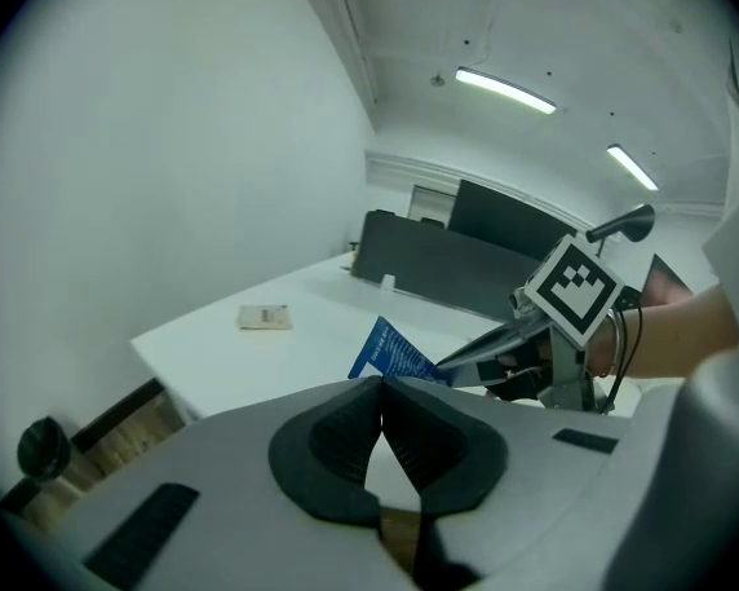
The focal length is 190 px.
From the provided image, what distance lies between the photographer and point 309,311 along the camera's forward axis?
1.401 feet

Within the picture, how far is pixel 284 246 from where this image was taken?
1.58 metres

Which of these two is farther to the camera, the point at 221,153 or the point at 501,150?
the point at 501,150

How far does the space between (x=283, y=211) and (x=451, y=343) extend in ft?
5.06

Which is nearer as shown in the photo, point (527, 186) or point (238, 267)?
point (238, 267)

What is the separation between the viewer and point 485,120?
87.50 inches

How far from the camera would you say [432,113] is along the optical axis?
241.2 cm

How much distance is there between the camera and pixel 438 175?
9.144ft

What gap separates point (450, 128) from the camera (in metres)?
2.44

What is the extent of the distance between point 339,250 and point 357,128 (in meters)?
1.76

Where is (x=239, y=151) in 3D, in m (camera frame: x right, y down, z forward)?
(-0.758, -0.803, 0.835)

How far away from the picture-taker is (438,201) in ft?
10.63

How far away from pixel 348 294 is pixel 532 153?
405.3cm

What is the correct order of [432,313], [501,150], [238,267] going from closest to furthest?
1. [432,313]
2. [238,267]
3. [501,150]

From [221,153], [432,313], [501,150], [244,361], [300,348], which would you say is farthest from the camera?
[501,150]

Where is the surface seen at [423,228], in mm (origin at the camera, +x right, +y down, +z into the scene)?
(169, -212, 579)

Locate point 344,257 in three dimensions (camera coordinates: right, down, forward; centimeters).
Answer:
(-13.1, -19.3, 98.9)

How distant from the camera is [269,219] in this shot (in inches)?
51.03

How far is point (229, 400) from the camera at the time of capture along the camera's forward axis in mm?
192

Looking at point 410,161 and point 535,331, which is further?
point 410,161

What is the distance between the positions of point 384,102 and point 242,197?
11.037 feet

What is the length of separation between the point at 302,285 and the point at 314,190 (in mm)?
1610

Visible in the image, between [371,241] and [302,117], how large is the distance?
4.822ft
